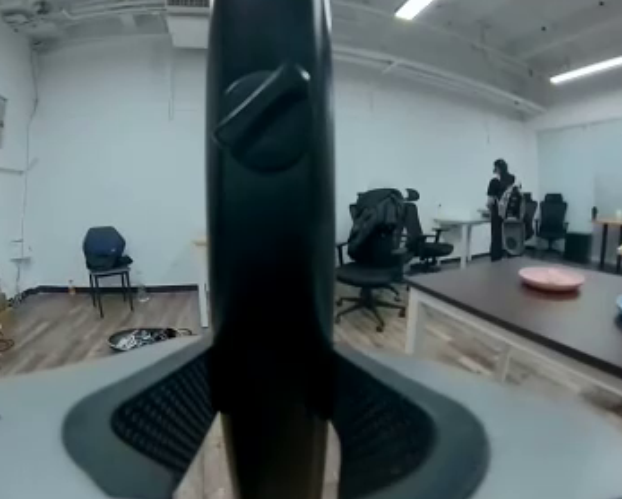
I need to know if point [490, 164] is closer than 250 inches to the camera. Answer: Yep.
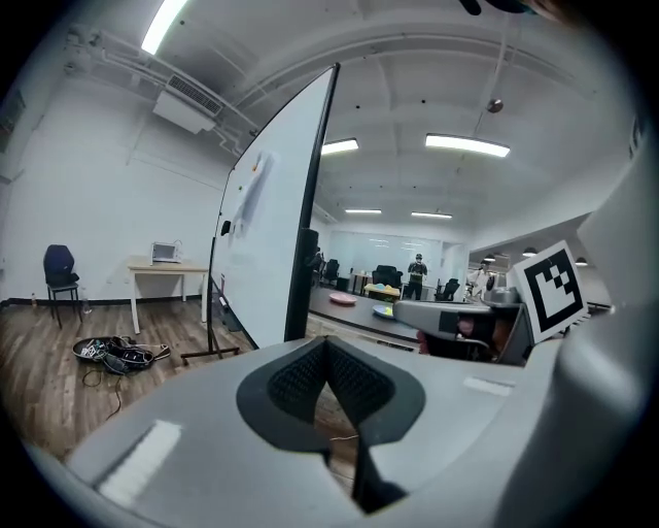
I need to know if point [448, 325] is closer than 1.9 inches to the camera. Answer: Nope.
